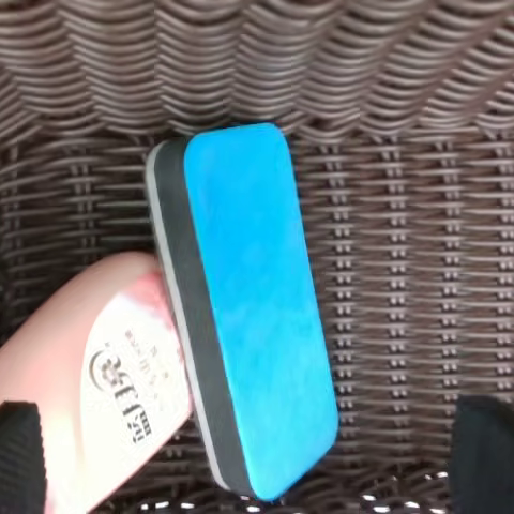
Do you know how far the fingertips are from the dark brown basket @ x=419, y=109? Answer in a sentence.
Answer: Right now, the dark brown basket is 140 millimetres from the gripper tips.
